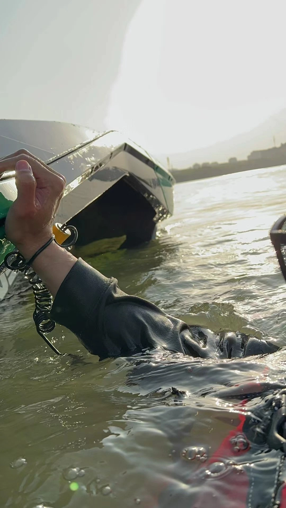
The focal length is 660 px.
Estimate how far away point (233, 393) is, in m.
0.79
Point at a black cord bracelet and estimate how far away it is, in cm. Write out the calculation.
Location: (39, 251)
Edge pixels: (26, 265), (54, 235)
Span in the image = sqrt((54 - 26)**2 + (265 - 235)**2) = 41 px
Actual span ~ 5.7 cm
Depth = focal length * actual span / span in the image = 660 * 5.7 / 41 = 91.8 cm
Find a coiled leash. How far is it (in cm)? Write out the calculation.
Location: (38, 283)
Edge pixels: (45, 343), (57, 223)
Span in the image = sqrt((57 - 45)**2 + (343 - 223)**2) = 121 px
Actual span ~ 17.7 cm
Depth = focal length * actual span / span in the image = 660 * 17.7 / 121 = 96.5 cm
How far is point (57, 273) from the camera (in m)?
0.93
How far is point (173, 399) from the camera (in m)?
0.81
